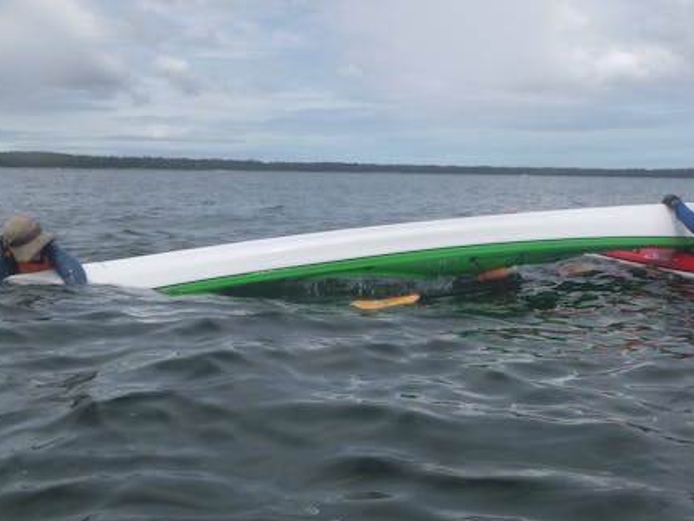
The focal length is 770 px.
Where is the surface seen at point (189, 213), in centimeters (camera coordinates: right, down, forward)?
(-509, -156, 2598)

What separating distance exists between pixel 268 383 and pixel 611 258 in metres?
7.02

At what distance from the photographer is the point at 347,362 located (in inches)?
228

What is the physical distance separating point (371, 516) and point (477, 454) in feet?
2.99

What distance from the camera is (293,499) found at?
3353mm

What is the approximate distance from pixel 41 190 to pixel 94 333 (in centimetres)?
4118

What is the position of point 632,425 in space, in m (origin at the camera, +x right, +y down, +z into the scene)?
(1.60, 0.93, 4.21)

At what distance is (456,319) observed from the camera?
24.9 ft

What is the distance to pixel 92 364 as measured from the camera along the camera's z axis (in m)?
5.75

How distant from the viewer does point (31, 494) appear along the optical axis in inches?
138

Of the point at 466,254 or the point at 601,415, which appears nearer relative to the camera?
the point at 601,415

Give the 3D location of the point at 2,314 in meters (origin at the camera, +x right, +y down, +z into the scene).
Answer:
(-3.07, 0.48, 7.35)

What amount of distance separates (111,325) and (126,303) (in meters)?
0.95

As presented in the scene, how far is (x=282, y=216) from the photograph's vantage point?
26.1 meters

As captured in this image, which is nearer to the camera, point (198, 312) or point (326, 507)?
point (326, 507)

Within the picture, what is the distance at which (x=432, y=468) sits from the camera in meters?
3.69

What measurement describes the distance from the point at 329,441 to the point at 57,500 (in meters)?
1.30

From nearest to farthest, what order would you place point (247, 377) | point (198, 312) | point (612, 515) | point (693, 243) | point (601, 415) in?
point (612, 515) → point (601, 415) → point (247, 377) → point (198, 312) → point (693, 243)

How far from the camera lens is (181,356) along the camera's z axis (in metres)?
5.91

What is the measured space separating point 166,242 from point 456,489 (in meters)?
12.8

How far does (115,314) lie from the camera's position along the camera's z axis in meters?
7.41

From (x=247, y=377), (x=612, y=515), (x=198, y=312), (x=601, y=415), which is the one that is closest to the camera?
(x=612, y=515)

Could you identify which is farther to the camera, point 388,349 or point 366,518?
point 388,349
